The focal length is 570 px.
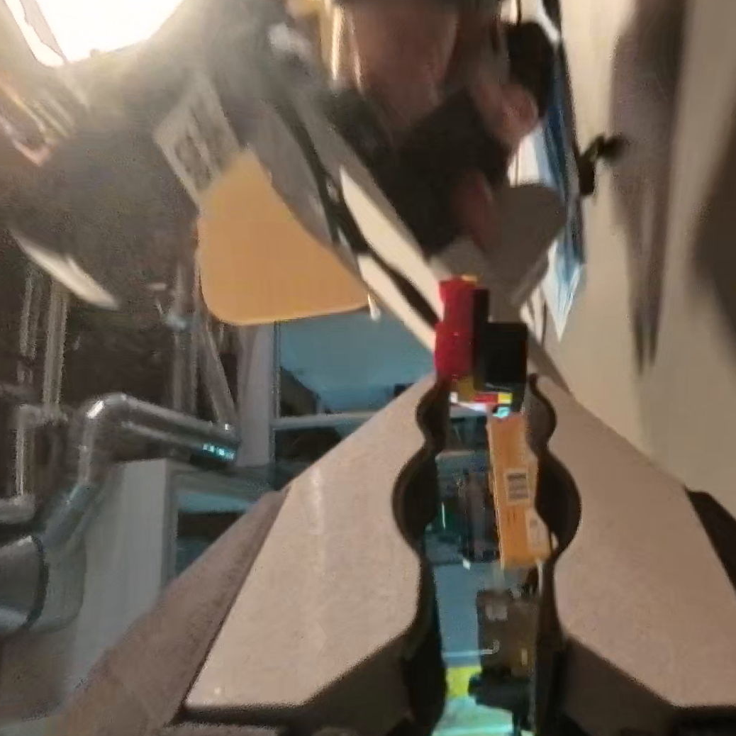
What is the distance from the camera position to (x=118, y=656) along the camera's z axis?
7.3cm

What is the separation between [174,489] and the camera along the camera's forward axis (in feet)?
10.309

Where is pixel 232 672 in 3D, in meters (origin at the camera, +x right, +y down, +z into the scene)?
(-0.015, 0.036, 0.068)

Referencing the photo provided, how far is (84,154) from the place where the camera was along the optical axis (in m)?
0.208

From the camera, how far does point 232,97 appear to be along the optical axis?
223mm

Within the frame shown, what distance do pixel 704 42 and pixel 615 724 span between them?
0.456ft

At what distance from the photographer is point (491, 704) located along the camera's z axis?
11.396ft

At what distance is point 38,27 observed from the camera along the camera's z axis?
3.103ft

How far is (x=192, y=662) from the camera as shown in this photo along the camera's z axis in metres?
0.070

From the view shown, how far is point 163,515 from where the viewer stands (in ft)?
9.977

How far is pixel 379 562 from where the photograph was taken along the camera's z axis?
3.16 inches

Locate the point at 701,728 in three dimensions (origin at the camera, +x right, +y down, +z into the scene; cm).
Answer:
(3.6, 3.9, 5.1)

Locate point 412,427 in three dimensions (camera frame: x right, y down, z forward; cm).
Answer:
(1.0, 1.2, 11.1)
